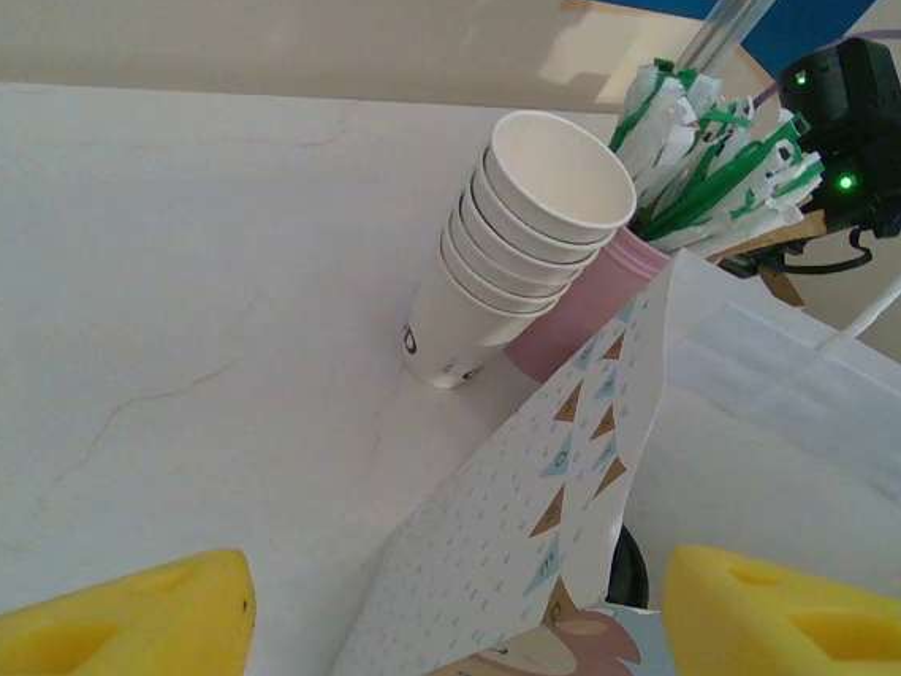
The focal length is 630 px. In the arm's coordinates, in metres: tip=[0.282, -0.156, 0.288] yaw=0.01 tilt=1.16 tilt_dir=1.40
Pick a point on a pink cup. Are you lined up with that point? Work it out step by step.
Pink cup: at (581, 309)
Where the gripper would land if lowered vertically: below the picture
Gap right in the picture ≈ 0.172 m
Gap up in the picture ≈ 0.265 m
Picture right, in the arm's axes = (cos(yaw), sin(yaw)) = (cos(0.01), sin(0.01)) = (1.000, 0.010)
Picture up, in the arm's axes = (-sin(yaw), cos(yaw)) = (-0.010, 1.000)
Move = gap right × picture right + gap up × picture up = 0.172 × (1.000, 0.010) + 0.265 × (-0.010, 1.000) = (0.169, 0.267) m
Goal = tip + move = (0.282, -0.156) + (0.169, 0.267) = (0.451, 0.111) m
Length of the move = √(0.169² + 0.267²) = 0.316 m
Lined up (within 0.02 m)? 0.316 ≥ 0.02, so no
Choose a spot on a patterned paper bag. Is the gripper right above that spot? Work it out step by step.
Patterned paper bag: at (526, 586)
Where the gripper would land if lowered vertically: below the picture
Gap right in the picture ≈ 0.036 m
Gap up in the picture ≈ 0.017 m
Picture right, in the arm's axes = (cos(yaw), sin(yaw)) = (cos(0.01), sin(0.01)) = (1.000, 0.010)
Picture up, in the arm's axes = (-sin(yaw), cos(yaw)) = (-0.010, 1.000)
Move = gap right × picture right + gap up × picture up = 0.036 × (1.000, 0.010) + 0.017 × (-0.010, 1.000) = (0.036, 0.017) m
Goal = tip + move = (0.282, -0.156) + (0.036, 0.017) = (0.318, -0.139) m
Length of the move = √(0.036² + 0.017²) = 0.040 m
Lined up (within 0.02 m)? 0.040 ≥ 0.02, so no
